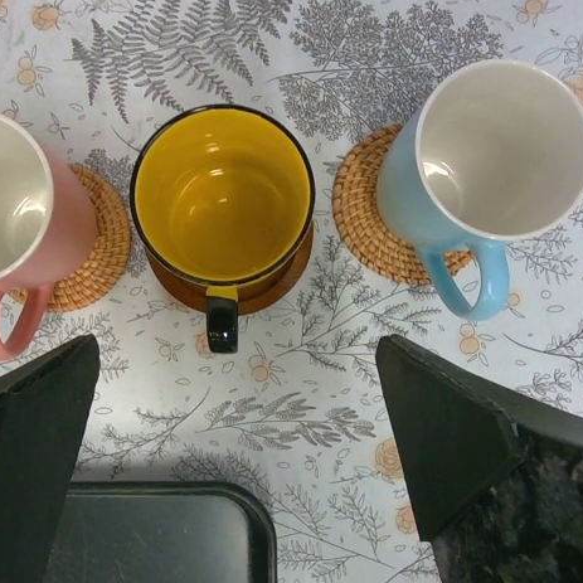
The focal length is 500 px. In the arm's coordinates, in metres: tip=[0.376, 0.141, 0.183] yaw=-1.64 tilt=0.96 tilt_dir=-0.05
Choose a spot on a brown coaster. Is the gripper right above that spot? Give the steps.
Brown coaster: at (183, 292)
Going straight down, the gripper lands at: (246, 337)
Offset right in the image ~ -0.041 m
Offset up in the image ~ 0.028 m
Image right, in the arm's axes = (cos(yaw), sin(yaw)) = (cos(-1.64), sin(-1.64)) = (-0.069, -0.998)
Image up, in the arm's axes = (-sin(yaw), cos(yaw)) = (0.998, -0.069)
Move = offset right * image right + offset up * image up = -0.041 * (-0.069, -0.998) + 0.028 * (0.998, -0.069) = (0.031, 0.039) m
New position = tip + move = (0.376, 0.141) + (0.031, 0.039) = (0.407, 0.180) m
Distance to move = sqrt(0.031**2 + 0.039**2) = 0.050 m
Lined up (within 0.02 m)? 0.050 >= 0.02, so no
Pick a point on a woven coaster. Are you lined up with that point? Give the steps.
Woven coaster: at (379, 249)
Going straight down, the gripper lands at: (246, 337)
Offset right in the image ~ 0.086 m
Offset up in the image ~ 0.056 m
Image right, in the arm's axes = (cos(yaw), sin(yaw)) = (cos(-1.64), sin(-1.64)) = (-0.069, -0.998)
Image up, in the arm's axes = (-sin(yaw), cos(yaw)) = (0.998, -0.069)
Move = offset right * image right + offset up * image up = 0.086 * (-0.069, -0.998) + 0.056 * (0.998, -0.069) = (0.050, -0.090) m
New position = tip + move = (0.376, 0.141) + (0.050, -0.090) = (0.426, 0.051) m
Distance to move = sqrt(0.050**2 + (-0.090)**2) = 0.103 m
Lined up (within 0.02 m)? 0.103 >= 0.02, so no
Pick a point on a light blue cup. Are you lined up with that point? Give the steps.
Light blue cup: at (485, 168)
Going straight down, the gripper lands at: (246, 337)
Offset right in the image ~ 0.140 m
Offset up in the image ~ 0.098 m
Image right, in the arm's axes = (cos(yaw), sin(yaw)) = (cos(-1.64), sin(-1.64)) = (-0.069, -0.998)
Image up, in the arm's axes = (-sin(yaw), cos(yaw)) = (0.998, -0.069)
Move = offset right * image right + offset up * image up = 0.140 * (-0.069, -0.998) + 0.098 * (0.998, -0.069) = (0.088, -0.146) m
New position = tip + move = (0.376, 0.141) + (0.088, -0.146) = (0.464, -0.005) m
Distance to move = sqrt(0.088**2 + (-0.146)**2) = 0.170 m
Lined up (within 0.02 m)? 0.170 >= 0.02, so no
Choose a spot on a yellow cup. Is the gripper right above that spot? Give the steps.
Yellow cup: at (223, 179)
Going straight down, the gripper lands at: (246, 337)
Offset right in the image ~ -0.014 m
Offset up in the image ~ 0.100 m
Image right, in the arm's axes = (cos(yaw), sin(yaw)) = (cos(-1.64), sin(-1.64)) = (-0.069, -0.998)
Image up, in the arm's axes = (-sin(yaw), cos(yaw)) = (0.998, -0.069)
Move = offset right * image right + offset up * image up = -0.014 * (-0.069, -0.998) + 0.100 * (0.998, -0.069) = (0.101, 0.007) m
New position = tip + move = (0.376, 0.141) + (0.101, 0.007) = (0.477, 0.148) m
Distance to move = sqrt(0.101**2 + 0.007**2) = 0.101 m
Lined up (within 0.02 m)? 0.101 >= 0.02, so no
